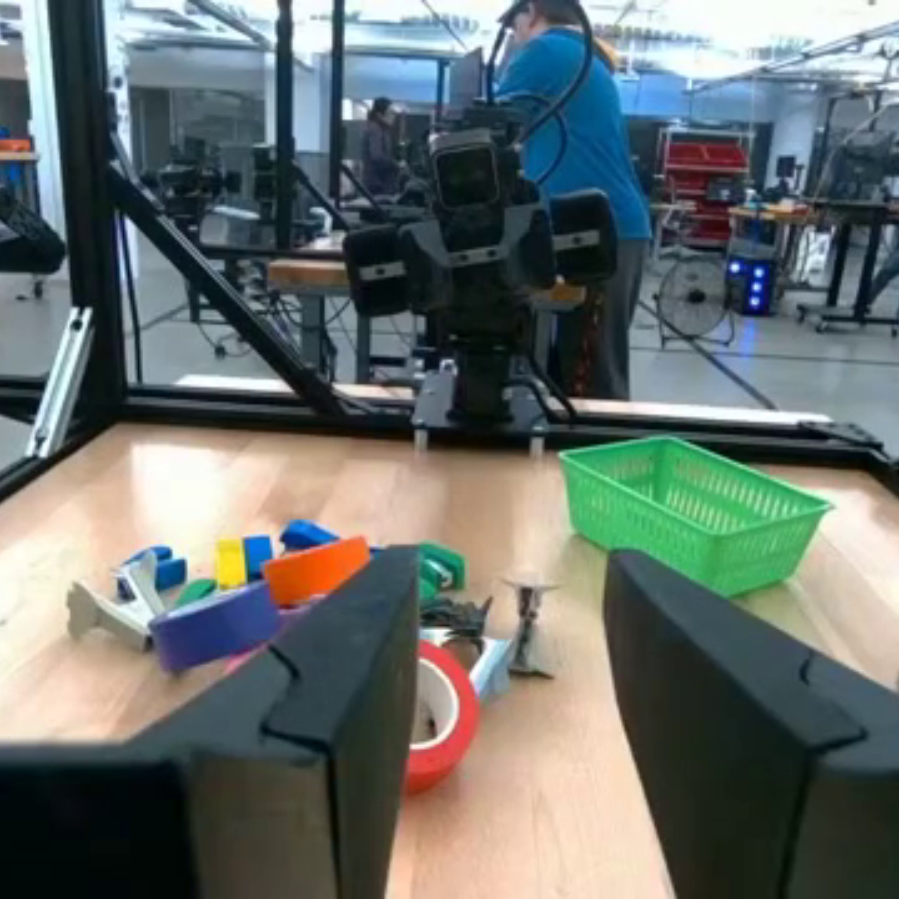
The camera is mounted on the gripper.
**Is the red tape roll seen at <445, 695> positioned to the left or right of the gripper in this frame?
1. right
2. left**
2

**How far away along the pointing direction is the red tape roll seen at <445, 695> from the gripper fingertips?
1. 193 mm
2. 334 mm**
1

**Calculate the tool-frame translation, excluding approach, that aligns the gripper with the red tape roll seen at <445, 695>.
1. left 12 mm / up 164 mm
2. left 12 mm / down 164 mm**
2

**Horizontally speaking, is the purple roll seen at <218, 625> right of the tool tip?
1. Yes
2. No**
2

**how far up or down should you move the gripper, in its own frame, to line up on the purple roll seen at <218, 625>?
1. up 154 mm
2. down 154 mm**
2

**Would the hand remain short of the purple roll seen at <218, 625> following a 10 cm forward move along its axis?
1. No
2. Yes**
2

